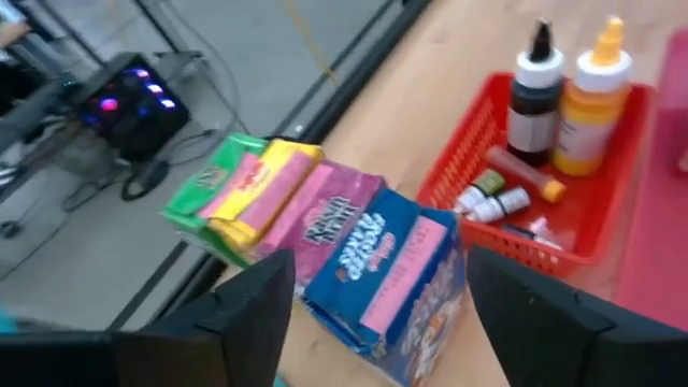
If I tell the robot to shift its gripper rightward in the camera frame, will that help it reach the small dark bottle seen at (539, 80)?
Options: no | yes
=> yes
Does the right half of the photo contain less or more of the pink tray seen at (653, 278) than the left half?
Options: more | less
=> more
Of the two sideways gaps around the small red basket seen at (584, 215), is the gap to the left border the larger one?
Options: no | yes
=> yes
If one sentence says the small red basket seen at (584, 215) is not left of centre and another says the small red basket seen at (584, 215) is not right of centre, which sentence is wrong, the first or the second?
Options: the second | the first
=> the second
